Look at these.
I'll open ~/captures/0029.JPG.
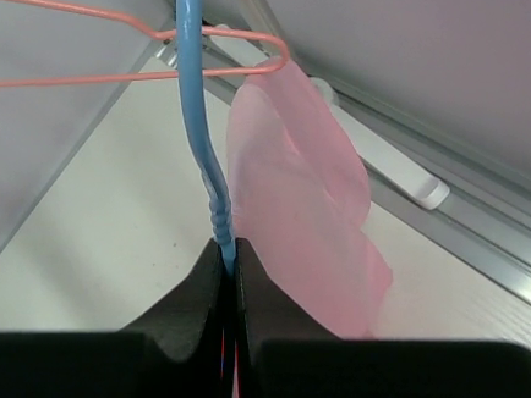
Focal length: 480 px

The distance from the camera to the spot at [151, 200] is sixty-one centimetres.
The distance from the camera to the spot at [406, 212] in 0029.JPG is fifty centimetres.
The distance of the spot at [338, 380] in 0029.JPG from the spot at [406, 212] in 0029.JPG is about forty-nine centimetres.
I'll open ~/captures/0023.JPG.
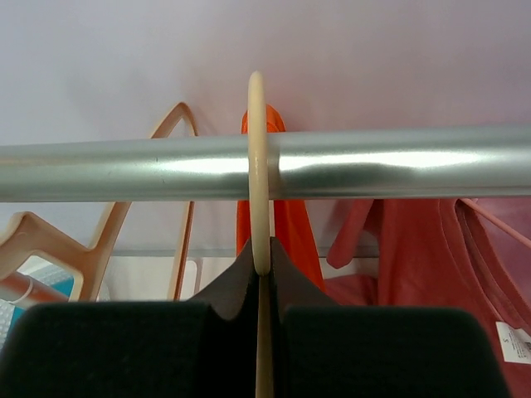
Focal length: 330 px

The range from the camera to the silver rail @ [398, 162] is eleven centimetres.
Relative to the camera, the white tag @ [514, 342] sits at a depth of twenty-two centimetres.
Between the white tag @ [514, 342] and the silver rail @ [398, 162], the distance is twenty centimetres.
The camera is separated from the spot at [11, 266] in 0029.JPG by sixty-seven centimetres.
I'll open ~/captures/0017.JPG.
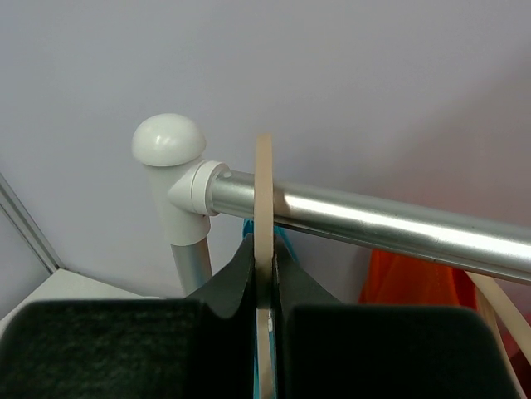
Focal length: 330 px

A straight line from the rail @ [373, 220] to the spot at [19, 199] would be eighty-three centimetres long.
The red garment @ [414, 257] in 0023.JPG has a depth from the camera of thirty-four centimetres.
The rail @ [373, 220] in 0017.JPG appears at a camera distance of twelve centimetres.
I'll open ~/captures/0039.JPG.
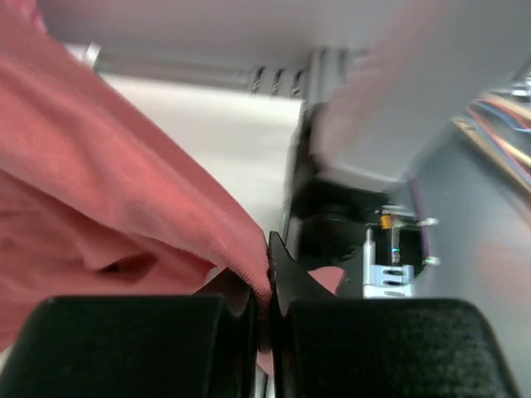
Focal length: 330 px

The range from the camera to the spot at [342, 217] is twenty-four centimetres.
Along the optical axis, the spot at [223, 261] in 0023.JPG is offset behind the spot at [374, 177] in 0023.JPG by fifty-four centimetres.
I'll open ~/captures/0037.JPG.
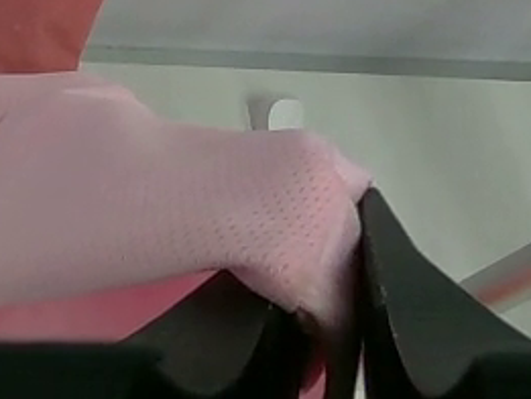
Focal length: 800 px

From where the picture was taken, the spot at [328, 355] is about eleven centimetres away.
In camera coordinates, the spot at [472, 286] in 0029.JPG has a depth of forty-five centimetres.
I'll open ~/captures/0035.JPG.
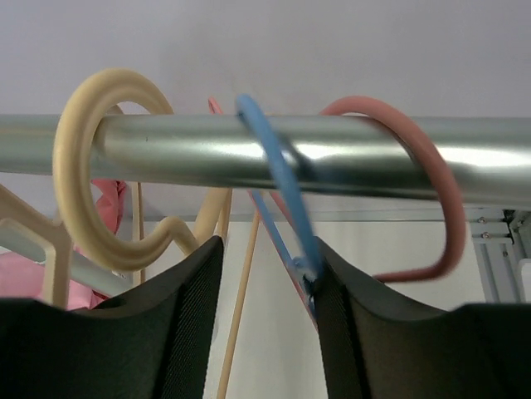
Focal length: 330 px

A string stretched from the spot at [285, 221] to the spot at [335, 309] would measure fifty-six centimetres.
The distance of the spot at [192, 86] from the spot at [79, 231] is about thirty-six centimetres.
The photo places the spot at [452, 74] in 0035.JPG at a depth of thirty-six centimetres.
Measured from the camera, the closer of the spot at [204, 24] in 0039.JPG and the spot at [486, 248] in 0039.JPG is the spot at [486, 248] in 0039.JPG.
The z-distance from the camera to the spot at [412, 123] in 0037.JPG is sixty-four centimetres.
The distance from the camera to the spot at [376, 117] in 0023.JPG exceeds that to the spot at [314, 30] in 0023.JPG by seven centimetres.
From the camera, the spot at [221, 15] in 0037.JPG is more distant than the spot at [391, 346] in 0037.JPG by forty-seven centimetres.
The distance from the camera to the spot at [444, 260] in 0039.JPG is thirty-three centimetres.
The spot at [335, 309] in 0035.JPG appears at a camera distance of nine centimetres.
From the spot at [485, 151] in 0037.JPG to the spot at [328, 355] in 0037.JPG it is fifty-nine centimetres.
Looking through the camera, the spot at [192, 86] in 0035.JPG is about forty-one centimetres away.
